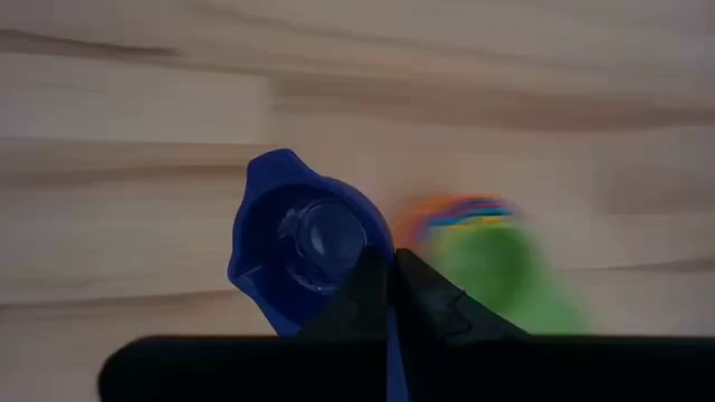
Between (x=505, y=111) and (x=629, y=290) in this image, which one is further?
(x=629, y=290)

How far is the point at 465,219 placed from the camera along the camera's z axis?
207mm

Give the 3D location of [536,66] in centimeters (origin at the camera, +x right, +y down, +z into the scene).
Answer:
(13.1, -10.3, 26.7)

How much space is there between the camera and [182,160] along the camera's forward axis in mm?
218

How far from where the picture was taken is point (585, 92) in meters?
0.280

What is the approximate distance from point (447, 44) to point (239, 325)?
237 mm

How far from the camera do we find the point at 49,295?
21.0 cm

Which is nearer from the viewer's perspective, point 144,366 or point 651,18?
point 144,366

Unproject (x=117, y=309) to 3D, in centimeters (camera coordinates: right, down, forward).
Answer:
(-14.9, 6.5, 22.0)

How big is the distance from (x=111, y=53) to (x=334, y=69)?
128 millimetres

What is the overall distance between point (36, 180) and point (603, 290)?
41.8 centimetres

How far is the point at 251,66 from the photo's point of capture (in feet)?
0.723

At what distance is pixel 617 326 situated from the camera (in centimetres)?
32.0

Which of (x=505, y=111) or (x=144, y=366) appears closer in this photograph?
(x=144, y=366)

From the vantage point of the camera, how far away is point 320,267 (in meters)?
0.131

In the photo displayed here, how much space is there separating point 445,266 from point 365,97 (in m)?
0.120

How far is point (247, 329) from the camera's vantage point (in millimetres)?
241

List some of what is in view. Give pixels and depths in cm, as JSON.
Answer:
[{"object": "bowl", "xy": [307, 241], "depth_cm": 13.3}]
